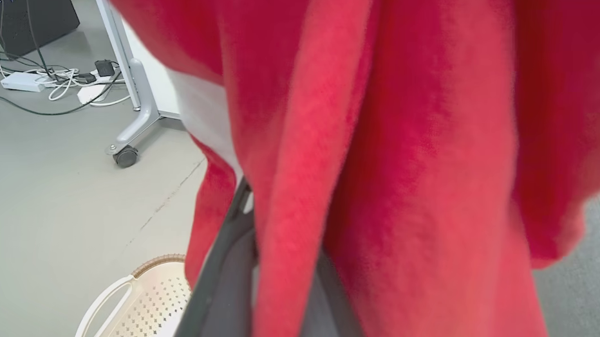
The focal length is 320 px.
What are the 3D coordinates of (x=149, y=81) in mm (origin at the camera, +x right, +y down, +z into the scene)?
(-432, -249, 857)

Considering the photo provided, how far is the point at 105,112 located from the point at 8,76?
2.110 feet

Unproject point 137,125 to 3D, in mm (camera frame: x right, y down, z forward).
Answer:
(-469, -126, 863)

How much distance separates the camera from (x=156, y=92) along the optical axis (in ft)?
2.867

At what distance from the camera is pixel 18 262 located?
0.617 m

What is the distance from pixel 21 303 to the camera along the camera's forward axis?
55.4 centimetres

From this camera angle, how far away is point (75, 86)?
1.176 metres

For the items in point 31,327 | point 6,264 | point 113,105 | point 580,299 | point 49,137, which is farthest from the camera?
point 113,105

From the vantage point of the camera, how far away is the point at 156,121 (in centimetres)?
91.8

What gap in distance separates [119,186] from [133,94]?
0.400m

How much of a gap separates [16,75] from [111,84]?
1.623 ft

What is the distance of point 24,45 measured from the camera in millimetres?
1430

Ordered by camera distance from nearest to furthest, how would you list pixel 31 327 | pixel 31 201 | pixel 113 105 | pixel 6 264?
pixel 31 327, pixel 6 264, pixel 31 201, pixel 113 105

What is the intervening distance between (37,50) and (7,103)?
23.42 inches

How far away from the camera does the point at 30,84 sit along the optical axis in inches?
46.03

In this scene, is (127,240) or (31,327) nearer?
(31,327)

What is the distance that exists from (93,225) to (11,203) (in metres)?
0.269

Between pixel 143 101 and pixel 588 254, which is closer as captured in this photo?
pixel 588 254

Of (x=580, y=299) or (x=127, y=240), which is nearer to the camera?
(x=580, y=299)

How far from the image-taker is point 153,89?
0.869 meters

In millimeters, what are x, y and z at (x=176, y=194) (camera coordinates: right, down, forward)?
(-312, 66, 772)

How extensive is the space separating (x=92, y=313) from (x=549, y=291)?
1.694 ft

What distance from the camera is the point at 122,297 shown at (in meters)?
0.437
